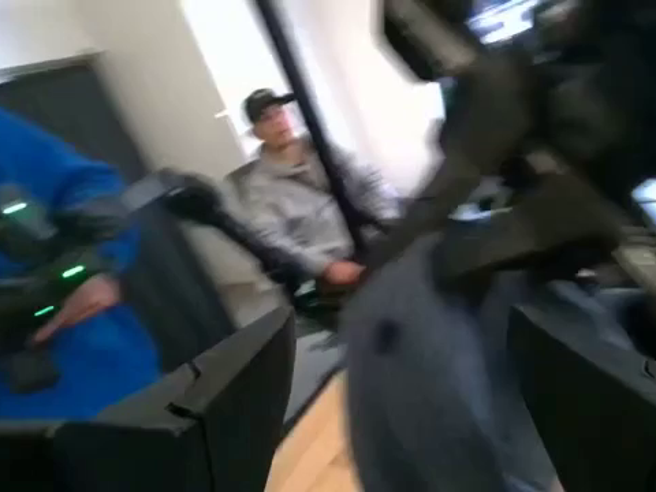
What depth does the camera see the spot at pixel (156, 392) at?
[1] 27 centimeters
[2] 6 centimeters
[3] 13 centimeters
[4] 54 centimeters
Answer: [2] 6 centimeters
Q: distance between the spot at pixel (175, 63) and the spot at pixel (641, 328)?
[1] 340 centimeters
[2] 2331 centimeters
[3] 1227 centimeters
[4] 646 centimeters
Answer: [1] 340 centimeters
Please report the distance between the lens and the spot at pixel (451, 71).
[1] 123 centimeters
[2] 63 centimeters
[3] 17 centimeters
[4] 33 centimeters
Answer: [3] 17 centimeters
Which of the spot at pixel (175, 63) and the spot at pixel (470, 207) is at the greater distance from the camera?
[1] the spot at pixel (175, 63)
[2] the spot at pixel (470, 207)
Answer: [1] the spot at pixel (175, 63)
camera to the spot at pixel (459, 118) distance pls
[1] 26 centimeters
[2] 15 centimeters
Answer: [2] 15 centimeters
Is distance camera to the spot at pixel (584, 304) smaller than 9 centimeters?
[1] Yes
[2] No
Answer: [2] No
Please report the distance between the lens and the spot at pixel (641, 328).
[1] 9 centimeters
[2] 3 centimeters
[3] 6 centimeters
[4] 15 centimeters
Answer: [4] 15 centimeters
